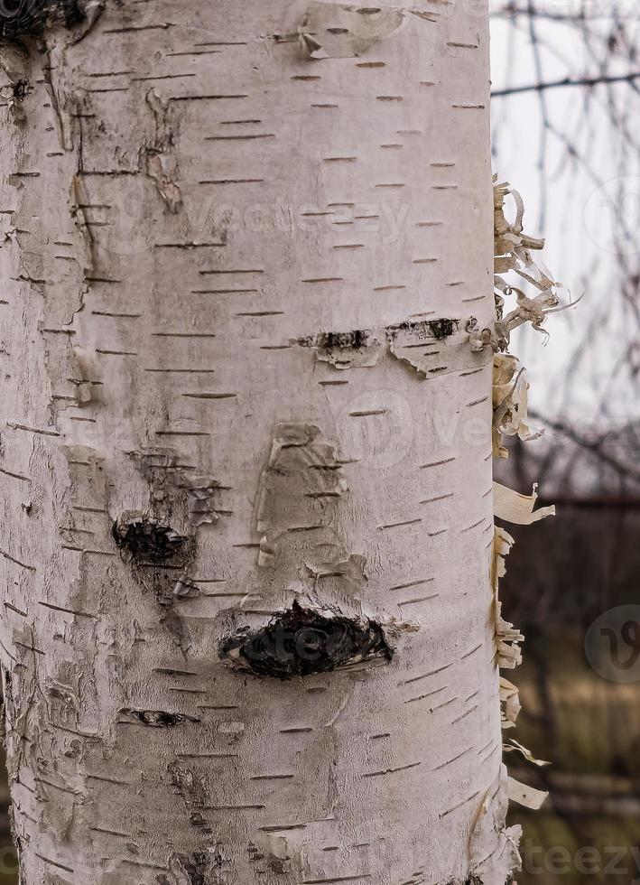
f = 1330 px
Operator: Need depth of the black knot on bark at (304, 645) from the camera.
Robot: 0.658 m
